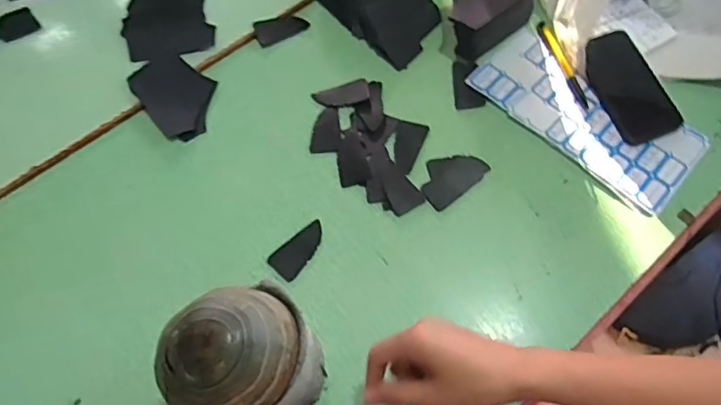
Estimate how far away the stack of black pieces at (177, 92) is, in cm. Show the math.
Opposite edges: (148, 61), (203, 132)
Actual span ≈ 10.5 cm
Span in the image = sqrt((203 - 148)^2 + (132 - 61)^2) = 90 px
Focal length ≈ 540 px
Depth = focal length * actual span / span in the image = 540 * 10.5 / 90 = 63.0 cm
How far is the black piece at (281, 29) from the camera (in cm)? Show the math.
Opposite edges: (254, 37), (308, 22)
Actual span ≈ 7.1 cm
Span in the image = sqrt((308 - 254)^2 + (37 - 22)^2) = 56 px
Depth = focal length * actual span / span in the image = 540 * 7.1 / 56 = 68.5 cm
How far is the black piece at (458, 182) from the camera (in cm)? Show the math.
Opposite edges: (426, 201), (479, 158)
Actual span ≈ 7.4 cm
Span in the image = sqrt((479 - 426)^2 + (201 - 158)^2) = 68 px
Depth = focal length * actual span / span in the image = 540 * 7.4 / 68 = 58.8 cm
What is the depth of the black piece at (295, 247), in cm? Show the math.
Opposite edges: (274, 271), (321, 224)
Actual span ≈ 7.0 cm
Span in the image = sqrt((321 - 274)^2 + (271 - 224)^2) = 66 px
Depth = focal length * actual span / span in the image = 540 * 7.0 / 66 = 57.3 cm
